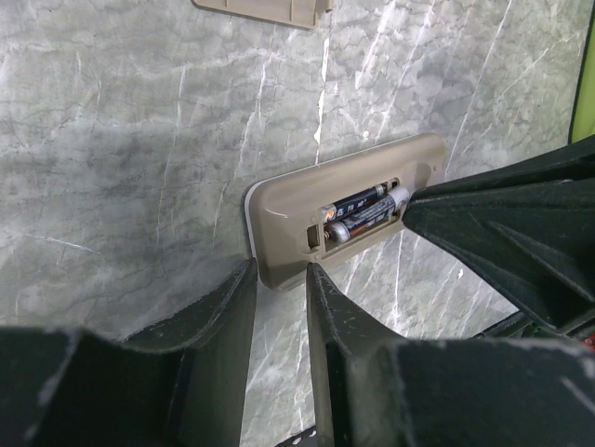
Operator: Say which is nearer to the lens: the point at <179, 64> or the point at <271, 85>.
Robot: The point at <179, 64>, by the look of it.
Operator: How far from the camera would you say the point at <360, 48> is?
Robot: Depth: 175 millimeters.
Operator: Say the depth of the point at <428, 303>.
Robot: It's about 276 millimeters away.
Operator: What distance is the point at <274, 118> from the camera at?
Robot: 154 millimeters from the camera.
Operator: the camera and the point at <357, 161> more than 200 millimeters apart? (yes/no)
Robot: No
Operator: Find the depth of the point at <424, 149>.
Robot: It's 195 millimeters away.
